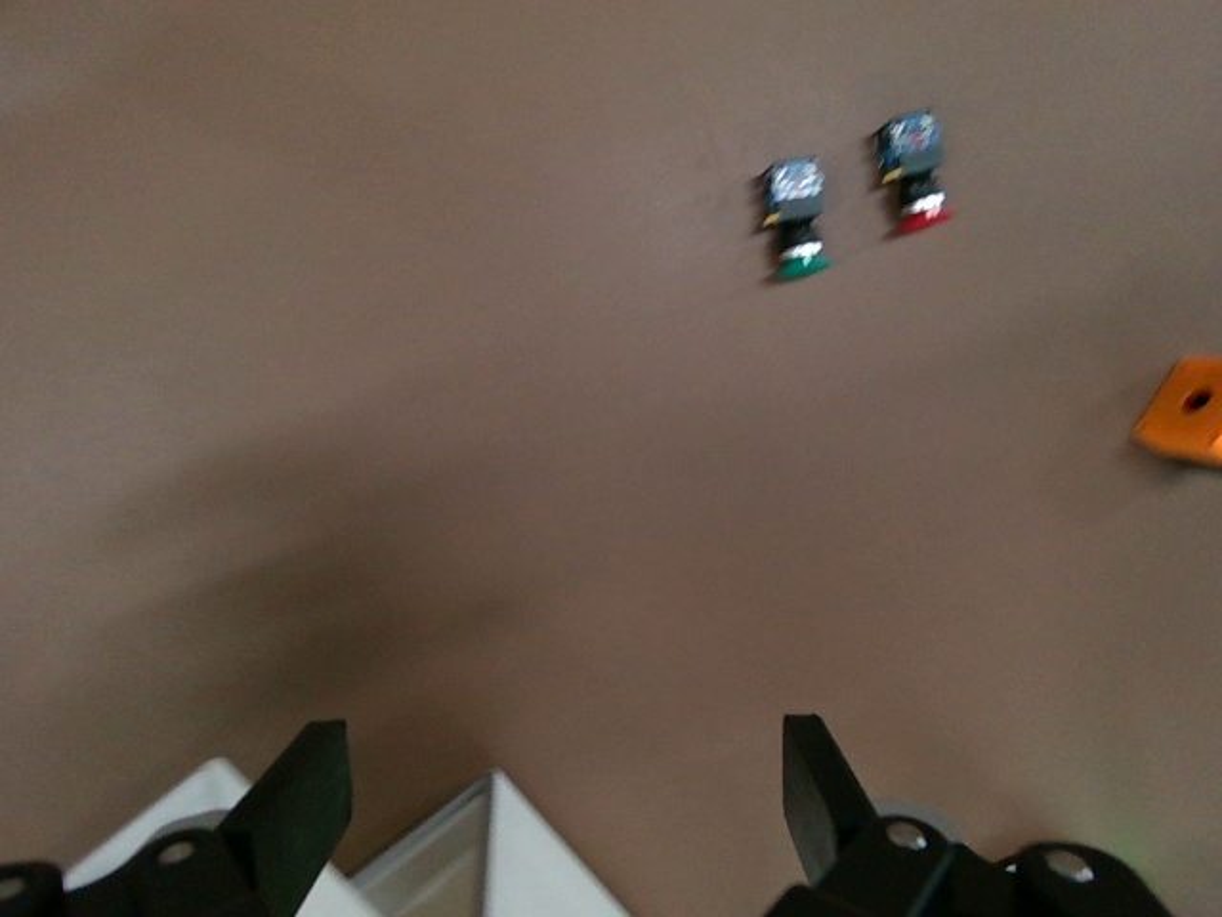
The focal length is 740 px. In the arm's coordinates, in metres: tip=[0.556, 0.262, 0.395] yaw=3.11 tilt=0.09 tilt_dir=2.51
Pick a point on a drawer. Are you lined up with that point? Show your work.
Drawer: at (506, 853)
Where the gripper would land: (558, 455)
Error right in the picture ≈ -0.042 m
Error up in the picture ≈ -0.258 m
Picture right, in the arm's axes = (cos(yaw), sin(yaw)) = (cos(3.11), sin(3.11)) = (-1.000, 0.032)
Picture up, in the arm's axes = (-sin(yaw), cos(yaw)) = (-0.032, -1.000)
Move = error right × picture right + error up × picture up = -0.042 × (-1.000, 0.032) + (-0.258) × (-0.032, -1.000) = (0.050, 0.257) m
New position = tip + move = (0.556, 0.262) + (0.050, 0.257) = (0.606, 0.519) m
Distance to move = √(0.050² + 0.257²) = 0.262 m
Lined up (within 0.02 m)? 0.262 ≥ 0.02, so no
